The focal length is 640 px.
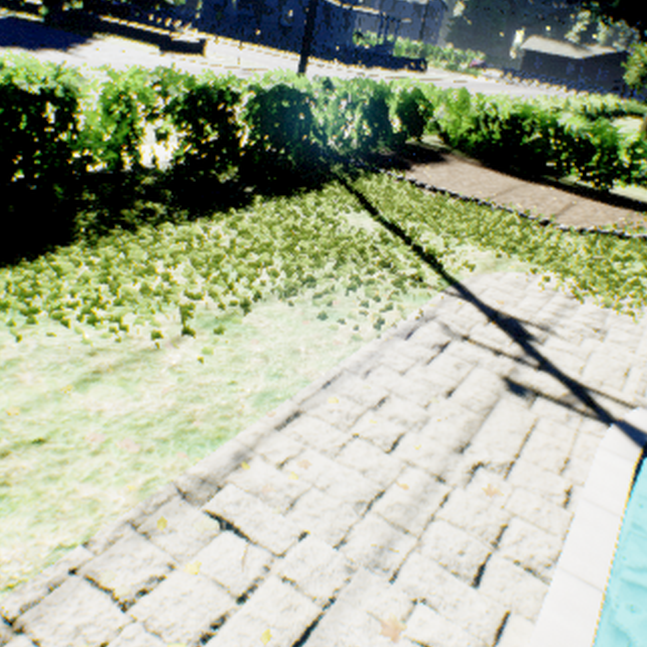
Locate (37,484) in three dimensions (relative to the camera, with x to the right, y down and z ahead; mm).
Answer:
(-1804, 971, 4359)

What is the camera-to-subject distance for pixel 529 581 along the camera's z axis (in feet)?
14.3

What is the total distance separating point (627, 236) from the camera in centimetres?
1284

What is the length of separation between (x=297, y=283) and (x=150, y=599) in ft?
14.9

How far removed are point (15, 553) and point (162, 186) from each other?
7198 millimetres

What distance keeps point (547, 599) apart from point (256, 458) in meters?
2.09

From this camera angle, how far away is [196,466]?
15.6 ft

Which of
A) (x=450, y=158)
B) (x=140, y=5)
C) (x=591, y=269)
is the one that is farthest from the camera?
(x=140, y=5)

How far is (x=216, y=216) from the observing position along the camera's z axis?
30.8 feet

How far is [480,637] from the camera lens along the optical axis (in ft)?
12.9

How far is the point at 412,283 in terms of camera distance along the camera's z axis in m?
8.50

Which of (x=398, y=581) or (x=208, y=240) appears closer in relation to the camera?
(x=398, y=581)

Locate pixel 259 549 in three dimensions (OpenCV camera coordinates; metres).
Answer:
(-0.38, 1.32, 4.21)

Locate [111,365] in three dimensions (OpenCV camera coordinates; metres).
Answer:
(-1.79, 0.31, 5.67)

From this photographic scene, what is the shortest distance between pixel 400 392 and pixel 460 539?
173cm

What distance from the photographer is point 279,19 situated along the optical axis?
52.2 metres

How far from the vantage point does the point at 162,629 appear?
365 centimetres

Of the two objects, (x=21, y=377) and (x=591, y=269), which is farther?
(x=591, y=269)

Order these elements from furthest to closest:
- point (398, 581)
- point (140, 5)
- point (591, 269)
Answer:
1. point (140, 5)
2. point (591, 269)
3. point (398, 581)

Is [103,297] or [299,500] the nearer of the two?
[299,500]

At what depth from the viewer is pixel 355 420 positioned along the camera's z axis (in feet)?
18.3

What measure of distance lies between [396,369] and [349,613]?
2.84m

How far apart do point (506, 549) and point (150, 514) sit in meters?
2.34
